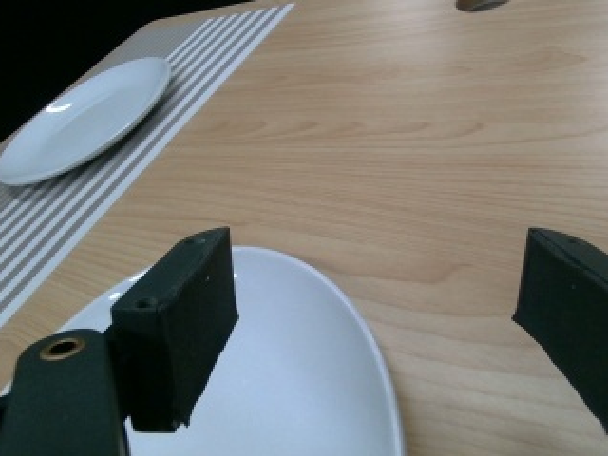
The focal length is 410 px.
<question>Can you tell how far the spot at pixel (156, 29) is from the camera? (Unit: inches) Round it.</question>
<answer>around 25 in</answer>
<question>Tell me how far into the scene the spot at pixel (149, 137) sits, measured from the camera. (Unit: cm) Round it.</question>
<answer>around 40 cm</answer>
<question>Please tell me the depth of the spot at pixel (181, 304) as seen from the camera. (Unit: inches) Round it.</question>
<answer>around 3 in</answer>
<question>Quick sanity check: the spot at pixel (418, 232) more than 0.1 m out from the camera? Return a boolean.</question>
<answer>true</answer>
